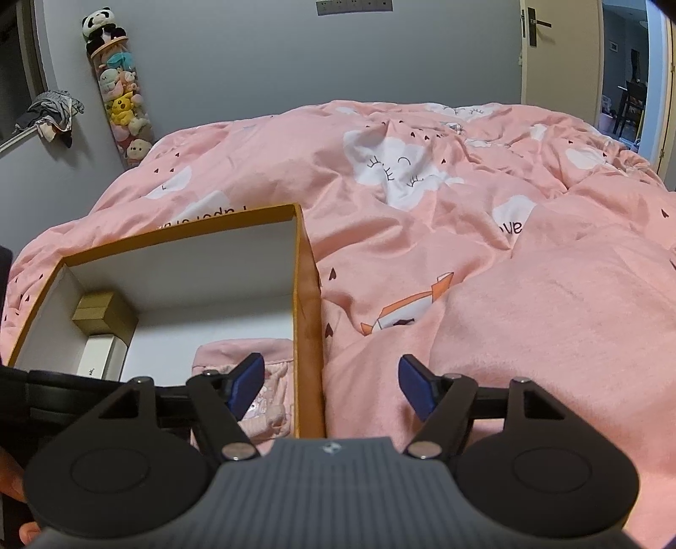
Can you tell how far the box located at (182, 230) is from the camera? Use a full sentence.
From the viewpoint of this photo, the box located at (182, 230) is 0.27 m away.
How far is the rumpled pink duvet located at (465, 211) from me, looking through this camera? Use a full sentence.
From where the picture was taken, the rumpled pink duvet located at (465, 211) is about 0.37 m away.
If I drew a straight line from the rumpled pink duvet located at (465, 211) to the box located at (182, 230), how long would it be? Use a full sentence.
The straight-line distance between the rumpled pink duvet located at (465, 211) and the box located at (182, 230) is 0.33 m.
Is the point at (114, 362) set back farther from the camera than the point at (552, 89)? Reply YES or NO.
NO
